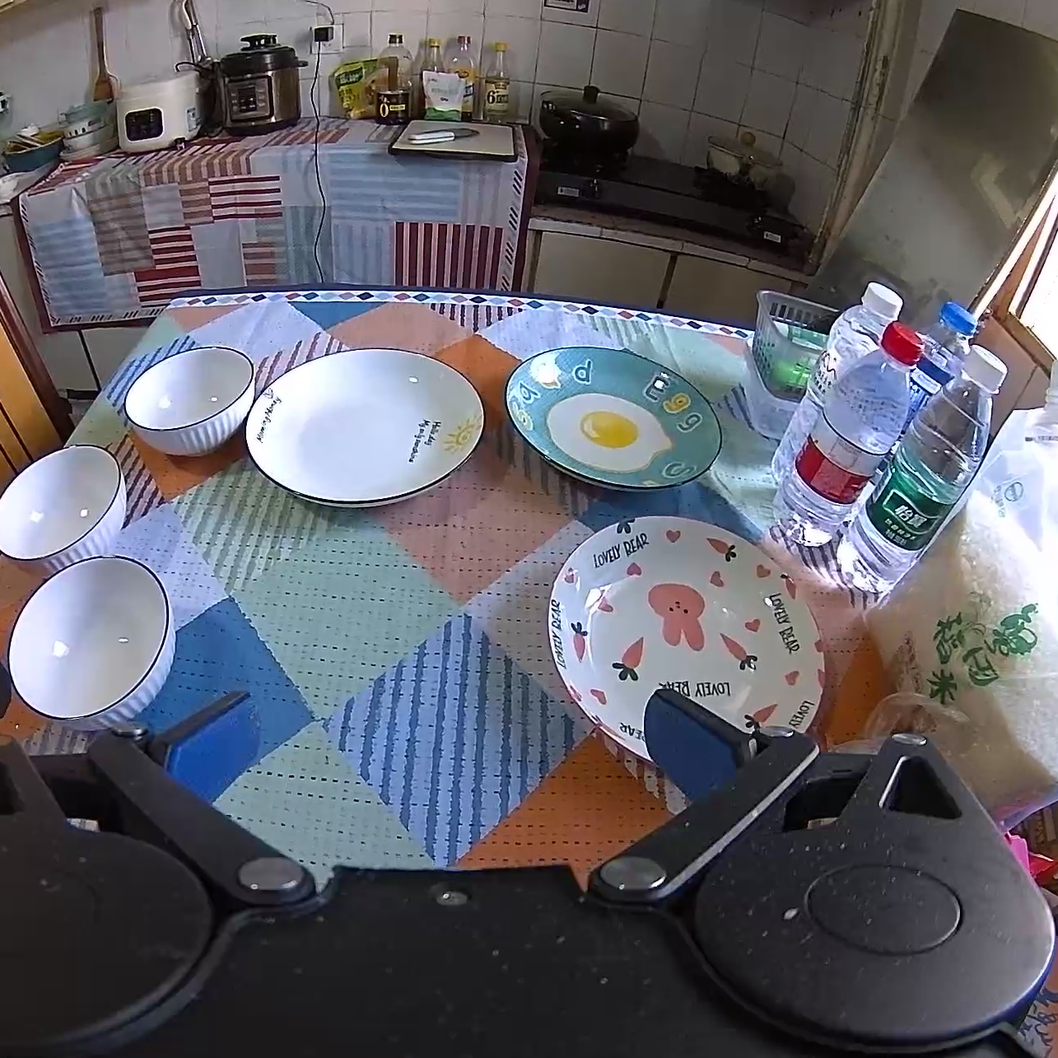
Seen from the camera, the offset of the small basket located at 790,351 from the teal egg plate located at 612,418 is 0.163 m right, 0.061 m up and 0.069 m back.
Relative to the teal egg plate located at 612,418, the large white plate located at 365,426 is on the left in the image.
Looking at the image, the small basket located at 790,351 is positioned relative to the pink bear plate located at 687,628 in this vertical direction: up.
